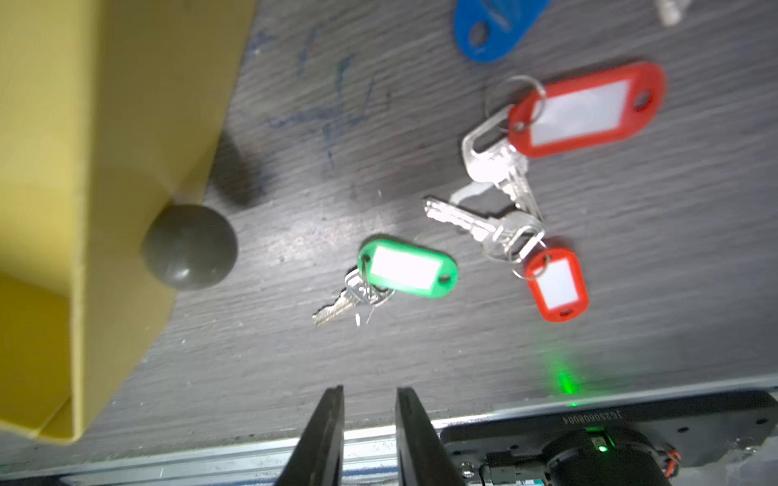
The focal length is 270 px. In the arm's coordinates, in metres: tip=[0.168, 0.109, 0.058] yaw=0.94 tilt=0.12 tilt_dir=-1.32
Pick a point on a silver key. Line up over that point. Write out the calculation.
Silver key: at (360, 294)
Going straight down, the gripper lands at: (385, 293)
Offset right in the image ≈ -0.013 m
Offset up in the image ≈ -0.001 m
Image right, in the arm's axes = (cos(yaw), sin(yaw)) = (cos(0.94), sin(0.94)) = (0.590, 0.808)
Image up, in the arm's axes = (-sin(yaw), cos(yaw)) = (-0.808, 0.590)
Move = offset right × image right + offset up × image up = -0.013 × (0.590, 0.808) + (-0.001) × (-0.808, 0.590) = (-0.007, -0.011) m
Target = tip + move = (0.168, 0.109) + (-0.007, -0.011) = (0.161, 0.098) m
Length of the move = √((-0.007)² + (-0.011)²) = 0.013 m
Lined up before the move (within 0.02 m)? 0.013 < 0.02, so yes
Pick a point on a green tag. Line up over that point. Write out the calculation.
Green tag: at (409, 269)
Going straight down, the gripper lands at: (385, 293)
Offset right in the image ≈ 0.010 m
Offset up in the image ≈ 0.016 m
Image right, in the arm's axes = (cos(yaw), sin(yaw)) = (cos(0.94), sin(0.94)) = (0.590, 0.808)
Image up, in the arm's axes = (-sin(yaw), cos(yaw)) = (-0.808, 0.590)
Move = offset right × image right + offset up × image up = 0.010 × (0.590, 0.808) + 0.016 × (-0.808, 0.590) = (-0.007, 0.018) m
Target = tip + move = (0.168, 0.109) + (-0.007, 0.018) = (0.161, 0.127) m
Length of the move = √((-0.007)² + 0.018²) = 0.019 m
Lined up before the move (within 0.02 m)? 0.019 < 0.02, so yes
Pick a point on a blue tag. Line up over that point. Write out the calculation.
Blue tag: at (509, 17)
Going straight down, the gripper lands at: (385, 293)
Offset right in the image ≈ 0.034 m
Offset up in the image ≈ 0.104 m
Image right, in the arm's axes = (cos(yaw), sin(yaw)) = (cos(0.94), sin(0.94)) = (0.590, 0.808)
Image up, in the arm's axes = (-sin(yaw), cos(yaw)) = (-0.808, 0.590)
Move = offset right × image right + offset up × image up = 0.034 × (0.590, 0.808) + 0.104 × (-0.808, 0.590) = (-0.064, 0.089) m
Target = tip + move = (0.168, 0.109) + (-0.064, 0.089) = (0.104, 0.198) m
Length of the move = √((-0.064)² + 0.089²) = 0.110 m
Lined up before the move (within 0.02 m)? 0.110 ≥ 0.02, so no
